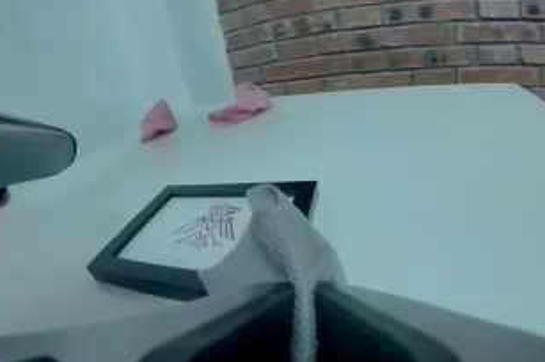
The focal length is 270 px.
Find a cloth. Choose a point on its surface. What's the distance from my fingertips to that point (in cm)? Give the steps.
Where the fingertips would meet: at (287, 280), depth ≈ 10.7 cm
Cloth: at (252, 100), depth ≈ 50.4 cm
Forward = object depth - fingertip depth = 50.4 - 10.7 = 39.7 cm
Right of the fingertips ≈ -9.1 cm
Down from the fingertips ≈ -15.8 cm
Straight-line distance = √(forward² + right² + down²) = √(39.7² + (-9.1)² + (-15.8)²) = 43.7 cm
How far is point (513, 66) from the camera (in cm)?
58.2
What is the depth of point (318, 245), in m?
0.110
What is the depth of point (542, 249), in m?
0.120
